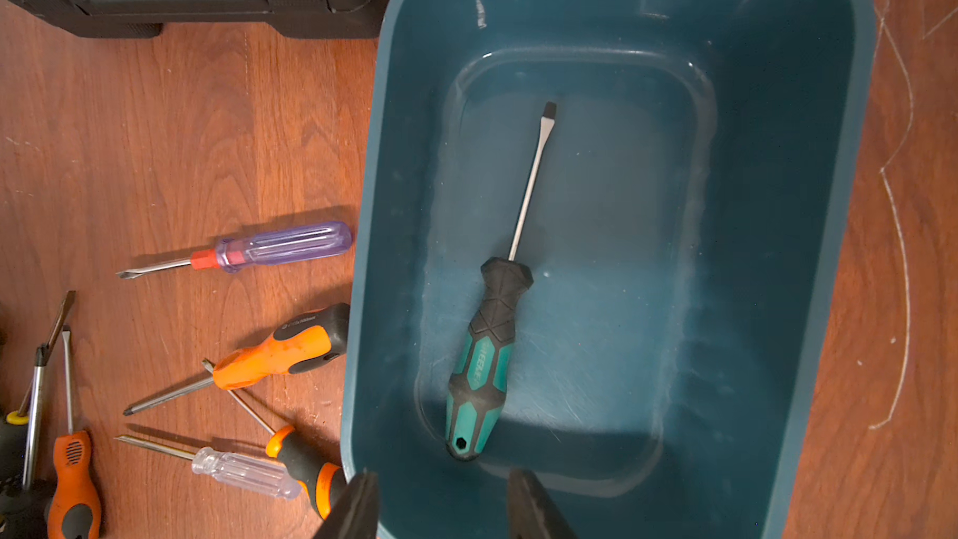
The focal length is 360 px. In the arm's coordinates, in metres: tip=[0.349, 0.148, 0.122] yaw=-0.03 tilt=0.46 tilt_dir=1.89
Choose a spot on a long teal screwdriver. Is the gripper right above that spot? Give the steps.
Long teal screwdriver: at (475, 402)
Spot straight below the gripper: (479, 400)
Error right in the image ≈ -0.002 m
Error up in the image ≈ -0.001 m
Image right, in the arm's axes = (cos(yaw), sin(yaw)) = (cos(-0.03), sin(-0.03)) = (1.000, -0.030)
Image up, in the arm's axes = (-sin(yaw), cos(yaw)) = (0.030, 1.000)
Move = error right · image right + error up · image up = -0.002 · (1.000, -0.030) + (-0.001) · (0.030, 1.000) = (-0.002, -0.001) m
Target = tip + move = (0.349, 0.148) + (-0.002, -0.001) = (0.347, 0.147) m
Length of the move = √((-0.002)² + (-0.001)²) = 0.002 m
Lined up (within 0.02 m)? 0.002 < 0.02, so yes
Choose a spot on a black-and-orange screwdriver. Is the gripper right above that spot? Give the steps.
Black-and-orange screwdriver: at (320, 477)
Spot straight below the gripper: (479, 400)
Error right in the image ≈ -0.092 m
Error up in the image ≈ -0.052 m
Image right, in the arm's axes = (cos(yaw), sin(yaw)) = (cos(-0.03), sin(-0.03)) = (1.000, -0.030)
Image up, in the arm's axes = (-sin(yaw), cos(yaw)) = (0.030, 1.000)
Move = error right · image right + error up · image up = -0.092 · (1.000, -0.030) + (-0.052) · (0.030, 1.000) = (-0.094, -0.049) m
Target = tip + move = (0.349, 0.148) + (-0.094, -0.049) = (0.255, 0.099) m
Length of the move = √((-0.094)² + (-0.049)²) = 0.106 m
Lined up (within 0.02 m)? 0.106 ≥ 0.02, so no
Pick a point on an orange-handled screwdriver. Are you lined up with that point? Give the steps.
Orange-handled screwdriver: at (74, 514)
Spot straight below the gripper: (479, 400)
Error right in the image ≈ -0.282 m
Error up in the image ≈ -0.100 m
Image right, in the arm's axes = (cos(yaw), sin(yaw)) = (cos(-0.03), sin(-0.03)) = (1.000, -0.030)
Image up, in the arm's axes = (-sin(yaw), cos(yaw)) = (0.030, 1.000)
Move = error right · image right + error up · image up = -0.282 · (1.000, -0.030) + (-0.100) · (0.030, 1.000) = (-0.285, -0.092) m
Target = tip + move = (0.349, 0.148) + (-0.285, -0.092) = (0.064, 0.056) m
Length of the move = √((-0.285)² + (-0.092)²) = 0.299 m
Lined up (within 0.02 m)? 0.299 ≥ 0.02, so no
